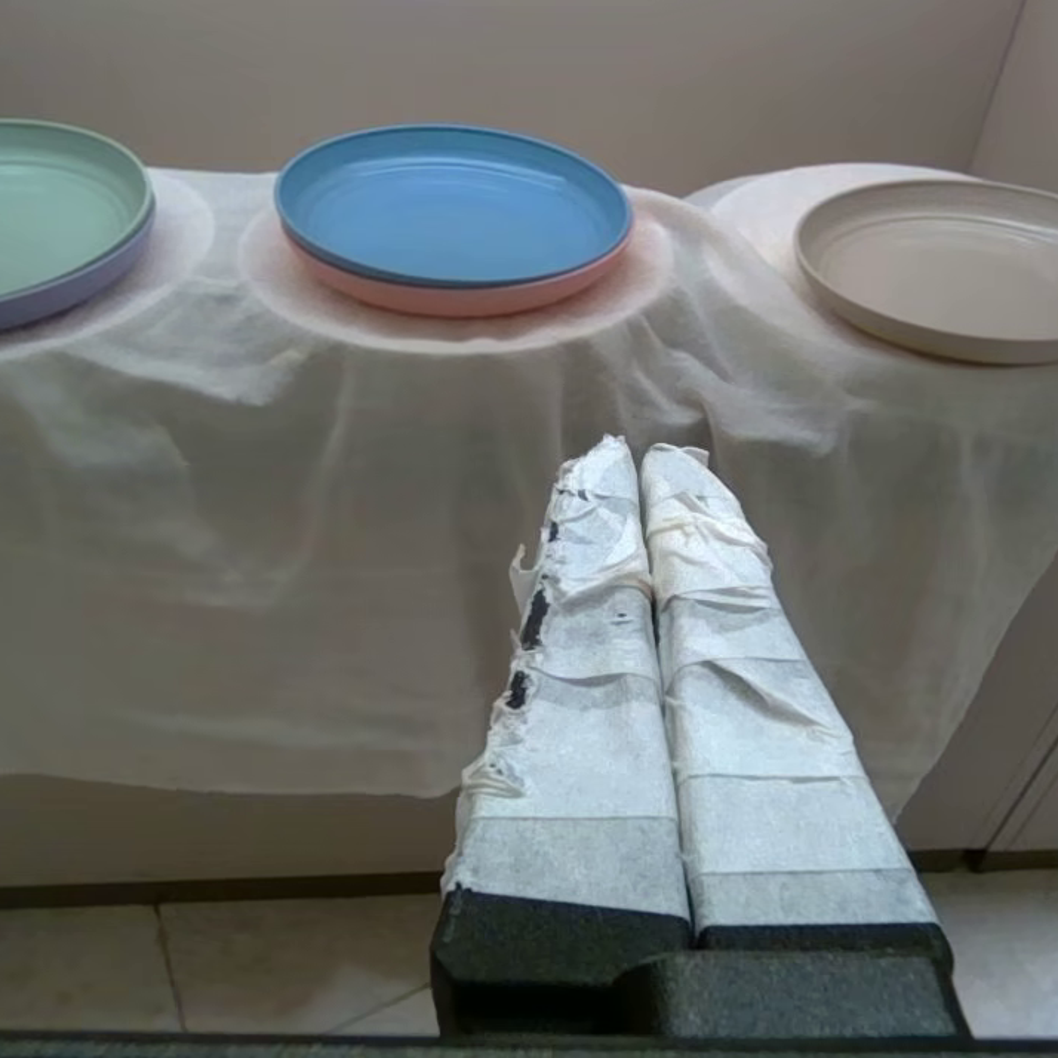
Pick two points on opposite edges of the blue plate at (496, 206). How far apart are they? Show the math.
True size: about 19.8 cm
Opposite edges: (277, 206), (630, 206)
Apparent size = 630 - 277 = 353 px
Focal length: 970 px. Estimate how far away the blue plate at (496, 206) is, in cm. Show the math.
Depth = focal length * true size / apparent size = 970 * 19.8 / 353 = 54.4 cm
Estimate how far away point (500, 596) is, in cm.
51.1
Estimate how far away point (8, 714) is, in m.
0.480
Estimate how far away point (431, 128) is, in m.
0.608
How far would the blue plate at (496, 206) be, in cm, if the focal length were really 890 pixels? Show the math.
Depth = focal length * true size / apparent size = 890 * 19.8 / 353 = 49.9 cm
